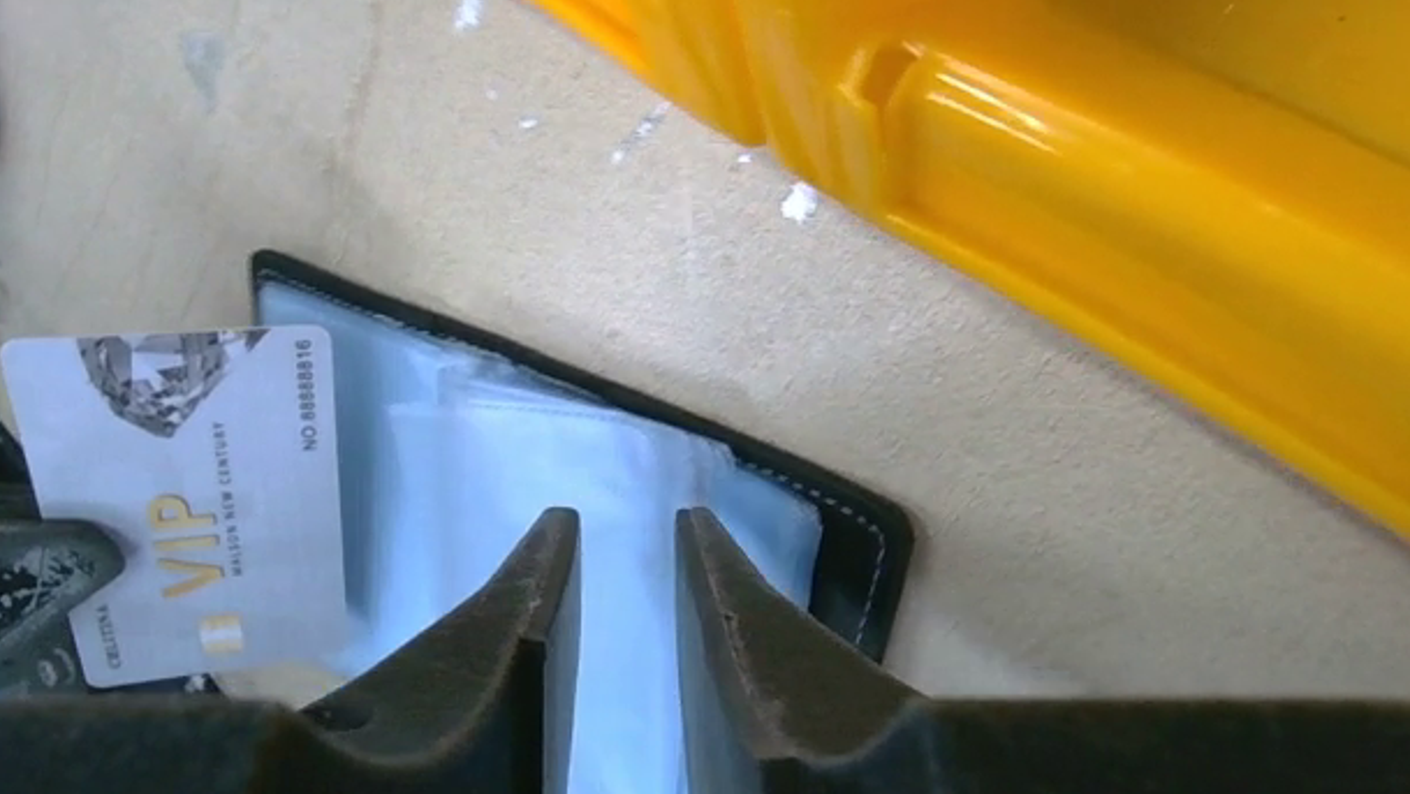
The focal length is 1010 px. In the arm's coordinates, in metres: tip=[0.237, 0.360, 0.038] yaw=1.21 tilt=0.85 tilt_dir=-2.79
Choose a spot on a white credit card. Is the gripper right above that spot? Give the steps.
White credit card: at (179, 436)
Where the gripper would land: (692, 492)
Gap right in the picture ≈ -0.090 m
Gap up in the picture ≈ 0.003 m
Picture right, in the arm's axes = (cos(yaw), sin(yaw)) = (cos(1.21), sin(1.21)) = (0.353, 0.936)
Picture up, in the arm's axes = (-sin(yaw), cos(yaw)) = (-0.936, 0.353)
Move = gap right * picture right + gap up * picture up = -0.090 * (0.353, 0.936) + 0.003 * (-0.936, 0.353) = (-0.035, -0.083) m
Goal = tip + move = (0.237, 0.360) + (-0.035, -0.083) = (0.202, 0.277) m
Length of the move = sqrt((-0.035)^2 + (-0.083)^2) = 0.090 m
Lined up (within 0.02 m)? 0.090 >= 0.02, so no
